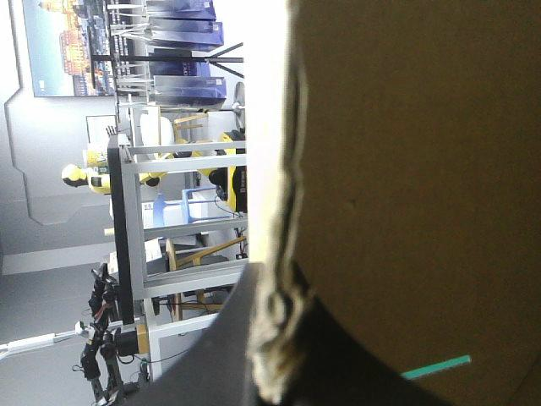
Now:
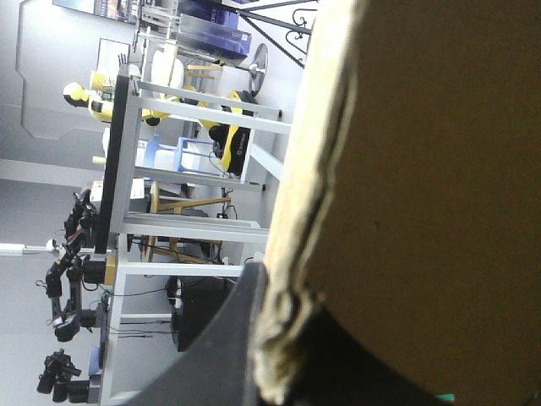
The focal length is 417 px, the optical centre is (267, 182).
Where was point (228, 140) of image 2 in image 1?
[229, 181]
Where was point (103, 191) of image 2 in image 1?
[118, 262]
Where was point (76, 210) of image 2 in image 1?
[97, 286]
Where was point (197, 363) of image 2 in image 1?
on the gripper
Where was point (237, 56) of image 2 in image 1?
[217, 100]
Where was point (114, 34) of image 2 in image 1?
[98, 109]
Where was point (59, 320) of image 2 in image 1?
[103, 400]
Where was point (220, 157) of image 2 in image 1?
[225, 199]
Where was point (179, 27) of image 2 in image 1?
[155, 88]
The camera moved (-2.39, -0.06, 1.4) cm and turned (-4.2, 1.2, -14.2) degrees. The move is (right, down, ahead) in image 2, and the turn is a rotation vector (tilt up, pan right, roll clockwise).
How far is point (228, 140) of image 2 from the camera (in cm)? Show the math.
Match in image 1: (229, 181)
Lens distortion: small
Corrected for the turn = (229, 181) rotated by (4.2, -1.2, 14.2) degrees = (225, 140)
Disparity in x = 225 - 228 = -3 px, too small to triangulate
Estimated depth: about 334.7 cm
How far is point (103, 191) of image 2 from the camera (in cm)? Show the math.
Match in image 1: (118, 262)
Lens distortion: small
Corrected for the turn = (118, 262) rotated by (4.2, -1.2, 14.2) degrees = (98, 192)
Disparity in x = 98 - 103 = -5 px, too small to triangulate
Estimated depth: about 170.5 cm
